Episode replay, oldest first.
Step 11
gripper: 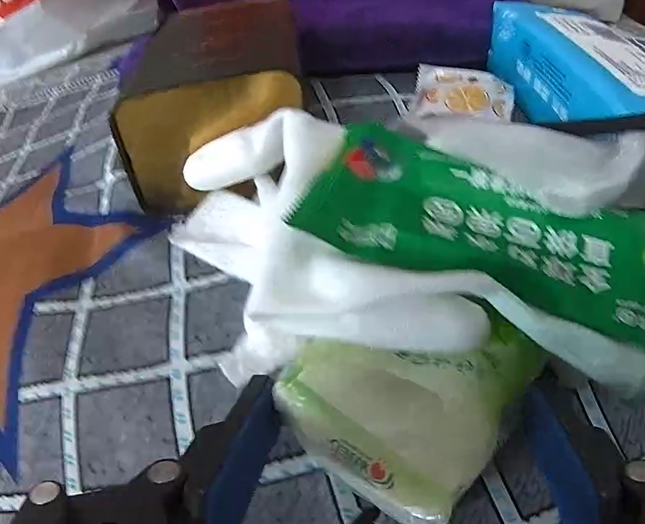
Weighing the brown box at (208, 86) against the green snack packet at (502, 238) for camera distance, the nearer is the green snack packet.
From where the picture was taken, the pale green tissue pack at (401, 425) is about 0.098 m away.
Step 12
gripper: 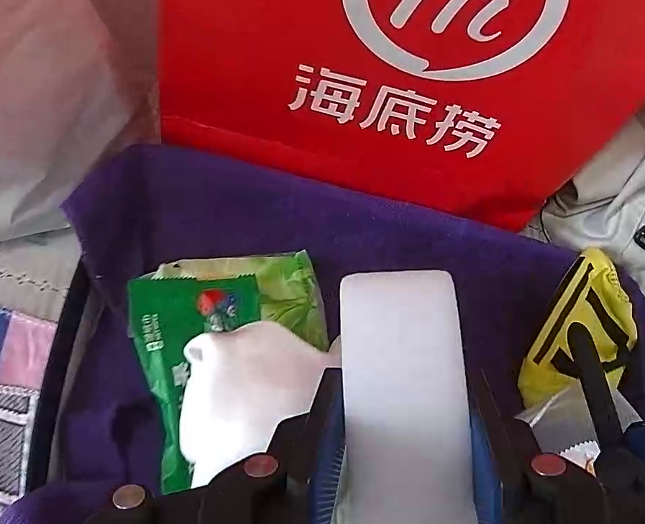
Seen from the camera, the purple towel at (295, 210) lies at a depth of 0.225 m.
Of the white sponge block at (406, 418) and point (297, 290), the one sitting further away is point (297, 290).
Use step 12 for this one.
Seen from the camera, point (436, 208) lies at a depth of 0.241 m.
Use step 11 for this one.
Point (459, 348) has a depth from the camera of 0.103 m.
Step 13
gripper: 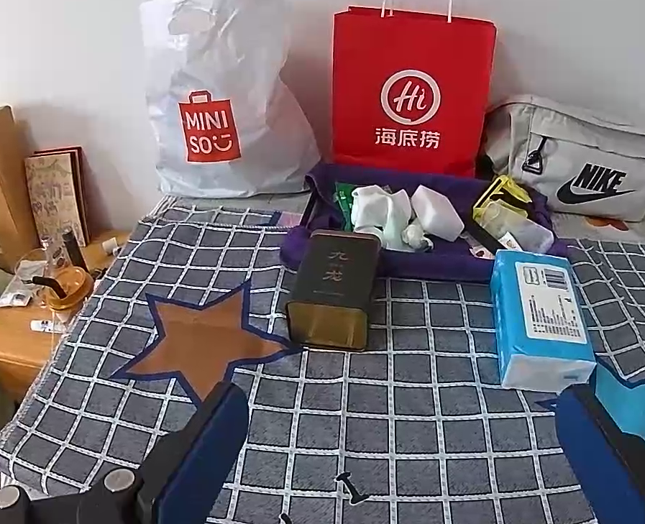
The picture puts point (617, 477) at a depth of 0.067 m.
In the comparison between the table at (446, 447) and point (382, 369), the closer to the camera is the table at (446, 447).
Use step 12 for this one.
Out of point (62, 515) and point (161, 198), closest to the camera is point (62, 515).
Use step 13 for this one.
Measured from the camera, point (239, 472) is 0.339 m away.
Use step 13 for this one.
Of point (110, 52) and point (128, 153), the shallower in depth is point (110, 52).
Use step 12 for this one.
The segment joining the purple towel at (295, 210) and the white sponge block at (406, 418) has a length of 0.150 m.
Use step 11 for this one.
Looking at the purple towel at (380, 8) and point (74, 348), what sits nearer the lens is point (74, 348).
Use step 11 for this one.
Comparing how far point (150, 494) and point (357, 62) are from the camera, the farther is point (357, 62).
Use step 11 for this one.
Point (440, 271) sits 0.109 m from the camera.
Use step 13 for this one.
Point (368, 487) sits 0.326 m from the camera.
